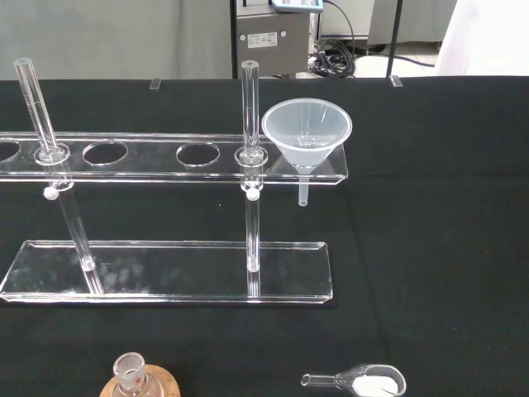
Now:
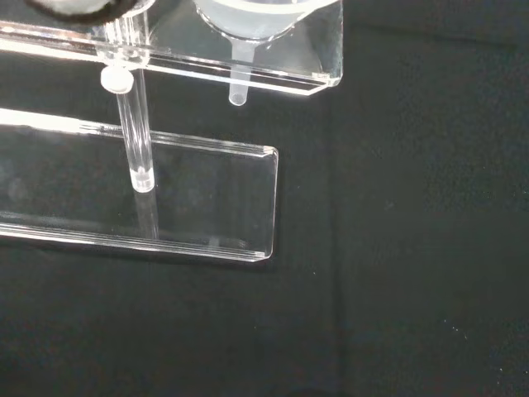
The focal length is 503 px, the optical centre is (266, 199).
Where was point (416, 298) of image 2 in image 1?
[425, 313]
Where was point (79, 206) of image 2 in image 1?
[220, 283]
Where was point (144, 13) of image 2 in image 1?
[262, 165]
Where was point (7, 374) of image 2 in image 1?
[196, 367]
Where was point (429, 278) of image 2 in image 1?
[432, 302]
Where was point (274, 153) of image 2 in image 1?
[324, 245]
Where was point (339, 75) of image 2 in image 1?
[346, 174]
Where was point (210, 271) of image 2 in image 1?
[298, 309]
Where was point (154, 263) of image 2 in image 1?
[266, 308]
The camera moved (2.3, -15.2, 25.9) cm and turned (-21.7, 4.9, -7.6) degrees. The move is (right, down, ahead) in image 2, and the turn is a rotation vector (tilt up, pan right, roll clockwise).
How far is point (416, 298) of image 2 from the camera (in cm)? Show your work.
Same point in image 1: (425, 313)
Lens distortion: small
Corrected for the turn = (425, 313) rotated by (21.7, -4.9, 7.6) degrees = (373, 137)
Disparity in y = 137 - 298 = -161 px
Pixels from centre = 137 - 199 = -62 px
Depth = (focal length · move down - pixels from centre · move ahead) / disparity = (503 · (-15.2) - (-62) · 25.9) / (-161) = (-7645.6 - (-1605.8)) / (-161) = -6039.8 / (-161) = 37.5 cm
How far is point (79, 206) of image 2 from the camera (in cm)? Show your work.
Same point in image 1: (220, 283)
Lens distortion: small
Corrected for the turn = (220, 283) rotated by (21.7, -4.9, 7.6) degrees = (177, 80)
Disparity in y = 80 - 206 = -126 px
Pixels from centre = 80 - 199 = -119 px
Depth = (focal length · move down - pixels from centre · move ahead) / disparity = (503 · (-15.2) - (-119) · 25.9) / (-126) = (-7645.6 - (-3082.1)) / (-126) = -4563.5 / (-126) = 36.2 cm
